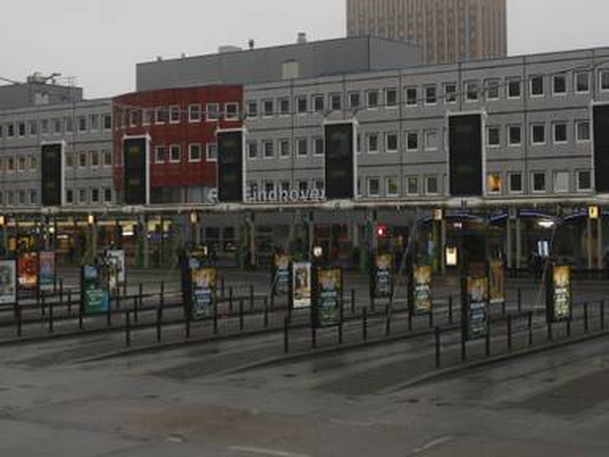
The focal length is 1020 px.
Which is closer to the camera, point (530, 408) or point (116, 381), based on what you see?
point (530, 408)

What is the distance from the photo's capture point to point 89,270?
1265 inches

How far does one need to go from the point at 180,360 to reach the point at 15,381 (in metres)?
4.30

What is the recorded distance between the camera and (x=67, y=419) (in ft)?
55.3

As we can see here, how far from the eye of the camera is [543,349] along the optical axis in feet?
83.3

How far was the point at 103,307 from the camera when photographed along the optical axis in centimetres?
3242

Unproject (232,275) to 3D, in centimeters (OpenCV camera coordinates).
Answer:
(-458, 298, 6531)

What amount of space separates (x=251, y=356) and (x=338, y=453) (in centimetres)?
1075

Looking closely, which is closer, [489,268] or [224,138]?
[489,268]

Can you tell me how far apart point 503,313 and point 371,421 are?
18414 mm

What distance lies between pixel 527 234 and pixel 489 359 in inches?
1965

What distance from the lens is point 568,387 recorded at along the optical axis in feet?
63.6

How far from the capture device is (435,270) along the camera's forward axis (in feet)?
223

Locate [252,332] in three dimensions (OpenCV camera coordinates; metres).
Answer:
(-1.49, 3.02, 29.74)

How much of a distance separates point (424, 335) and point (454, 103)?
156 feet

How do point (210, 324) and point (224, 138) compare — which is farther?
point (224, 138)

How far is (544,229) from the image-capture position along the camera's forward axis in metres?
70.2

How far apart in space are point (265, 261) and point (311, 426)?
61.9 m

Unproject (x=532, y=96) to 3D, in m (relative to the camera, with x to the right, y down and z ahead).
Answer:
(16.07, -9.35, 71.29)

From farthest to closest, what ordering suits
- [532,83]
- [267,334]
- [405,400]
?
[532,83]
[267,334]
[405,400]

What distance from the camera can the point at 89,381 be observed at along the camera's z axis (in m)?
21.2

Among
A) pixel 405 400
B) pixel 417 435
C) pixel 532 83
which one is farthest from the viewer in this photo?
pixel 532 83

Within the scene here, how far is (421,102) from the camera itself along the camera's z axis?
75.8m
